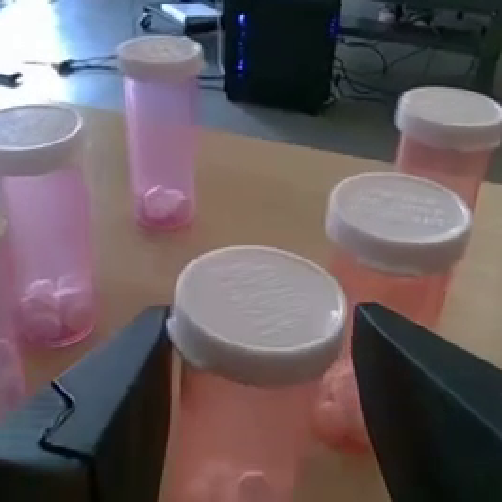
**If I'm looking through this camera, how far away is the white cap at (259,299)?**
9.5 cm

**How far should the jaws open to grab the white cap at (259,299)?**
2.6 cm

